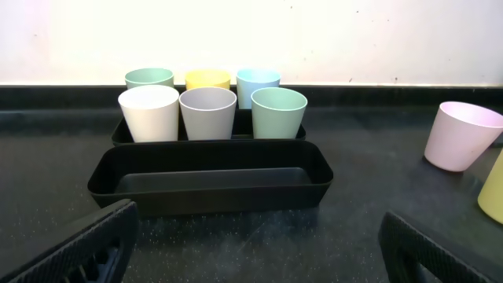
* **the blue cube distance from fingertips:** No blue cube visible.
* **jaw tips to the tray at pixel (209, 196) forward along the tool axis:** 13cm.
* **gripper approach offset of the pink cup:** 25cm.
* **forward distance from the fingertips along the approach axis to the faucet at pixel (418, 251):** Faucet not found.
